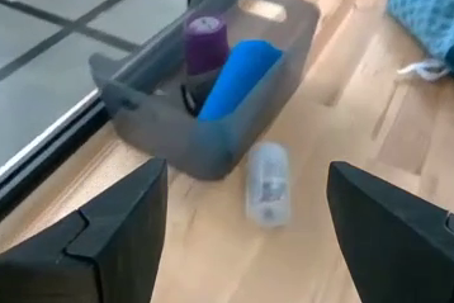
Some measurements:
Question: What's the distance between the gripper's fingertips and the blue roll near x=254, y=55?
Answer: It measures 25.3 centimeters.

